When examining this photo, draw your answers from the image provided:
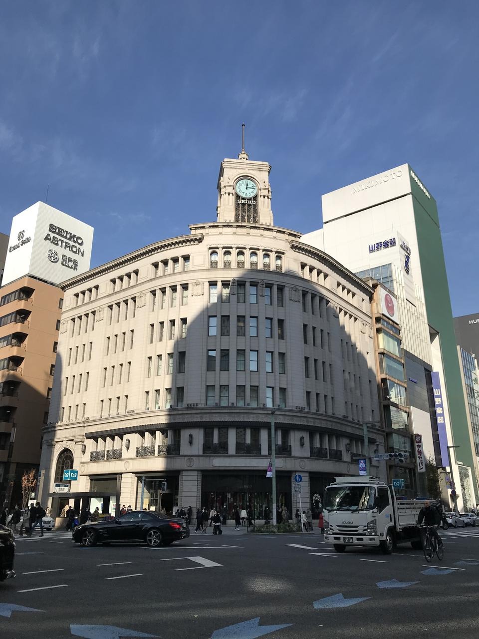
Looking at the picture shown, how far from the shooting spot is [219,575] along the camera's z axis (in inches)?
479

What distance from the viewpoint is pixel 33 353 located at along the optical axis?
220 feet

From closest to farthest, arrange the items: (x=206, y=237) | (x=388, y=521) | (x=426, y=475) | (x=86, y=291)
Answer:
(x=388, y=521) < (x=206, y=237) < (x=86, y=291) < (x=426, y=475)

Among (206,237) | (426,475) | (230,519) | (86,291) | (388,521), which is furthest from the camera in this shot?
(426,475)

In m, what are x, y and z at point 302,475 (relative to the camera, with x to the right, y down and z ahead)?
(5.63, 13.97, 46.41)

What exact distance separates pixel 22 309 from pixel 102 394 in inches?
826

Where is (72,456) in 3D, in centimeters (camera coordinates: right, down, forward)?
(-1806, 1478, 5572)

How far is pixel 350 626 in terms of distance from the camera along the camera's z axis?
293 inches

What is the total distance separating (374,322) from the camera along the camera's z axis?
69438 millimetres

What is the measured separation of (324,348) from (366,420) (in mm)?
12510

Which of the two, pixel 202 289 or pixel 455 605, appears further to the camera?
pixel 202 289

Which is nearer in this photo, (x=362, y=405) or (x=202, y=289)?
(x=202, y=289)

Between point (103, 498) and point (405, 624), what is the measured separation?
47005mm

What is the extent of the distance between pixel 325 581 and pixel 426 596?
8.07ft

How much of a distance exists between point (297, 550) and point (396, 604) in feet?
36.4

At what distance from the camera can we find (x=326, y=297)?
57.1 metres

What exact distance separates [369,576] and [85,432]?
46932 mm

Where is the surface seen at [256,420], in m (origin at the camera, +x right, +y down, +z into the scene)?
(1.53, 8.92, 45.81)

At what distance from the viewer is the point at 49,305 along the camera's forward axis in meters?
70.1

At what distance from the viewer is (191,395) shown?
155 ft

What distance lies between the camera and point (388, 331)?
70625 millimetres

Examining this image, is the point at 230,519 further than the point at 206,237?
No

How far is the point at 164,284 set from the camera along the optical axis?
174 ft
